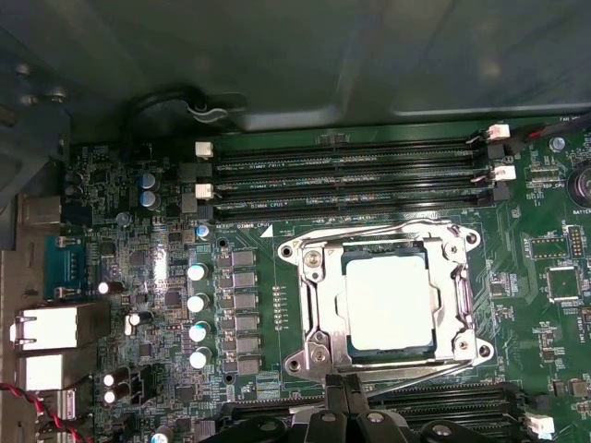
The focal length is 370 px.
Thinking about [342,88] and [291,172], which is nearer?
[342,88]

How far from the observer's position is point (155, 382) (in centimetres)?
17.7

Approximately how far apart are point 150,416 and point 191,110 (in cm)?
14.7

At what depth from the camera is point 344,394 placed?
0.407 ft

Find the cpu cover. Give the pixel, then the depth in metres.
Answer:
(458,293), 0.177 metres

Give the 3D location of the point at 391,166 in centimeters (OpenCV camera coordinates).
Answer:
(4.9, -3.1, 18.8)

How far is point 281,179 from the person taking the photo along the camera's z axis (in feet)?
0.614

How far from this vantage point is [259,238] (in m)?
0.185

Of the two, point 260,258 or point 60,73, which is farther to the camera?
point 260,258

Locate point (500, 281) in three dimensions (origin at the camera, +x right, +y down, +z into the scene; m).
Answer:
(0.104, 0.028, 0.184)

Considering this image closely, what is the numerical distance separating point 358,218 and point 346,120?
2.00 inches

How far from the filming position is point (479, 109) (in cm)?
18.5

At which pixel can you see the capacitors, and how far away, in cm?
(196, 301), 17.4 cm

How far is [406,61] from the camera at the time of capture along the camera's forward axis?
139 mm

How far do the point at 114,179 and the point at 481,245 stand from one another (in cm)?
19.2

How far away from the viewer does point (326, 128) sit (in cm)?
19.2

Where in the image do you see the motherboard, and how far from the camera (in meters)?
(278,369), 0.178 meters

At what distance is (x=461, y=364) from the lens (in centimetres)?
17.7

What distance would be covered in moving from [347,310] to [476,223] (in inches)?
3.17

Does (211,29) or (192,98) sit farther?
(192,98)
